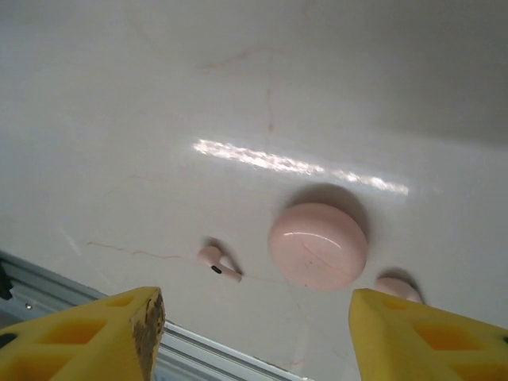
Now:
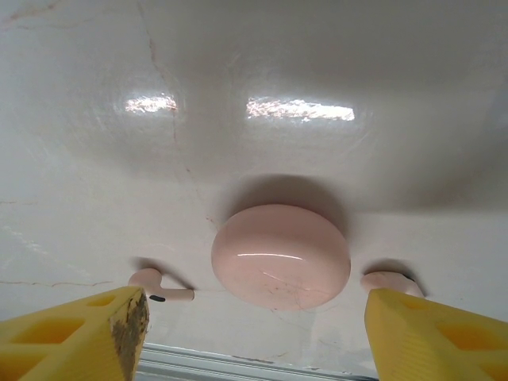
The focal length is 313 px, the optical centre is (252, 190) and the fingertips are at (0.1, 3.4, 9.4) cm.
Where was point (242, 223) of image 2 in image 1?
[296, 212]
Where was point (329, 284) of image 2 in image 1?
[349, 266]
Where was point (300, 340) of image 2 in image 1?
[314, 346]
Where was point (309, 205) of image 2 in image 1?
[346, 211]
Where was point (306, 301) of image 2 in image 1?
[330, 279]
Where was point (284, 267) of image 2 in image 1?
[320, 244]
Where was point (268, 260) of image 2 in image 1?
[310, 237]
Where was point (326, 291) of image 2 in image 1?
[346, 272]
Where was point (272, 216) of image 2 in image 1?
[318, 208]
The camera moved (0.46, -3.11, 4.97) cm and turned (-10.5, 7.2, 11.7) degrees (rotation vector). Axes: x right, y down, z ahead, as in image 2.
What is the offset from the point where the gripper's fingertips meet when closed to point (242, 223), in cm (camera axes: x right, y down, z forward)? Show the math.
Same point in image 1: (296, 212)
Lens distortion: small
Without the rotation = (296, 212) rotated by (10.5, -7.2, -11.7) degrees = (254, 149)
Shift in y = 149 - 223 = -74 px
Pixels from centre = 149 - 190 = -41 px
Depth = (focal length * move down - pixels from centre * move ahead) / shift = (313 * (-3.11) - (-41) * 4.97) / (-74) = (-973.43 - (-203.77)) / (-74) = -769.66 / (-74) = 10.4 cm
Right of the camera = (x - centre x) * depth / focal length = (242 - 252) * 10.4 / 313 = -0.3 cm
Down from the camera = (y - centre y) * depth / focal length = (223 - 190) * 10.4 / 313 = 1.1 cm
Offset = (right, down, depth) - fingertips = (-0.3, 1.1, 10.4) - (0.1, 3.4, 9.4) = (-0.4, -2.3, 1.0) cm
Between the fingers? no
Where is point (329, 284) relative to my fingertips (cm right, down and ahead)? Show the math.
Same point in image 1: (349, 266)
Lens distortion: small
Without the rotation = (349, 266) rotated by (10.5, -7.2, -11.7) degrees = (313, 190)
Shift in y = 190 - 284 = -94 px
Pixels from centre = 190 - 190 = 0 px
Depth = (focal length * move down - pixels from centre * move ahead) / shift = (313 * (-3.11) - 0 * 4.97) / (-94) = (-973.43 - 0) / (-94) = -973.43 / (-94) = 10.4 cm
Right of the camera = (x - centre x) * depth / focal length = (329 - 252) * 10.4 / 313 = 2.6 cm
Down from the camera = (y - centre y) * depth / focal length = (284 - 190) * 10.4 / 313 = 3.1 cm
Offset = (right, down, depth) - fingertips = (2.6, 3.1, 10.4) - (0.1, 3.4, 9.4) = (2.5, -0.3, 1.0) cm
Between the fingers? maybe
